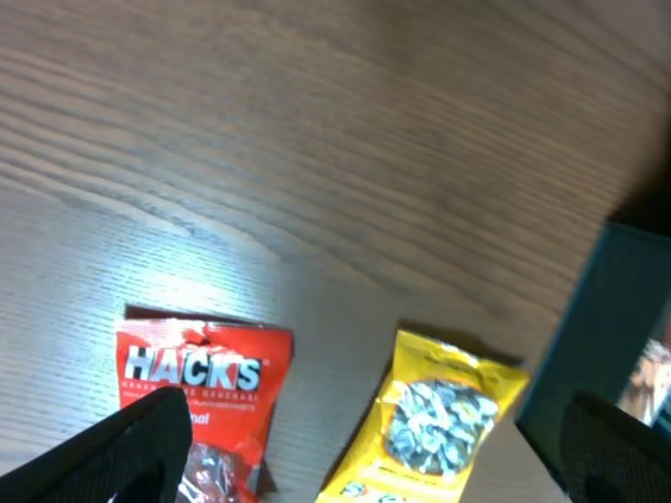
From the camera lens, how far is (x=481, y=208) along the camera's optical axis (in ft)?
1.04

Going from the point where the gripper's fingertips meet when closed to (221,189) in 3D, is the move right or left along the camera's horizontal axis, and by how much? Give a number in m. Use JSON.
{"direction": "left", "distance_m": 0.080}

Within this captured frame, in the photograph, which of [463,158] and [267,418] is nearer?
[463,158]

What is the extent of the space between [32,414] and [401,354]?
262 millimetres

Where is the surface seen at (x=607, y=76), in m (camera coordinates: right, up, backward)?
(0.189, 0.122, -0.300)

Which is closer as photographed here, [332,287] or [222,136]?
[222,136]

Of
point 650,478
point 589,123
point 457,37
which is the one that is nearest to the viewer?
point 650,478

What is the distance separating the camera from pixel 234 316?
32.4 centimetres

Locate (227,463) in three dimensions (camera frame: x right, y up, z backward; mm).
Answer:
(-74, -145, -316)

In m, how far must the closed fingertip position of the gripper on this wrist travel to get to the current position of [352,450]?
0.28

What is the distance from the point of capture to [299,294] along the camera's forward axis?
323 mm

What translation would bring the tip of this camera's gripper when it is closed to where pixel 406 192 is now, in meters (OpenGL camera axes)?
(0.042, 0.075, -0.215)

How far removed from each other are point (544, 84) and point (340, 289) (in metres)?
0.20

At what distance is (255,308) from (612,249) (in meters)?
0.26

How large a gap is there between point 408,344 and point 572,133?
190mm

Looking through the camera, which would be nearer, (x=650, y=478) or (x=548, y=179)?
(x=650, y=478)

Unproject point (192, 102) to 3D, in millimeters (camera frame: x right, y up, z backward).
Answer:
(-87, 91, -286)

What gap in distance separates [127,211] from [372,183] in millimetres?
159

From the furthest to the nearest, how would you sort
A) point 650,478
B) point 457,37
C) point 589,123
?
point 589,123 → point 457,37 → point 650,478

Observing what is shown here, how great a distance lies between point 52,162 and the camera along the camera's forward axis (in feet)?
0.95

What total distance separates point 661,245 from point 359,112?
21.4 centimetres

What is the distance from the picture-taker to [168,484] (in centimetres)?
9.1

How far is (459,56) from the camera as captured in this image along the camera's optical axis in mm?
290

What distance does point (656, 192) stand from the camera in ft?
1.06

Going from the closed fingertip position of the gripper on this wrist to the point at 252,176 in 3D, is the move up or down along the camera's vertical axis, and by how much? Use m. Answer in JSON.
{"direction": "up", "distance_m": 0.082}

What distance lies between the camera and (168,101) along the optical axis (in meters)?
0.28

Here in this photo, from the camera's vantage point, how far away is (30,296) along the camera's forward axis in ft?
1.02
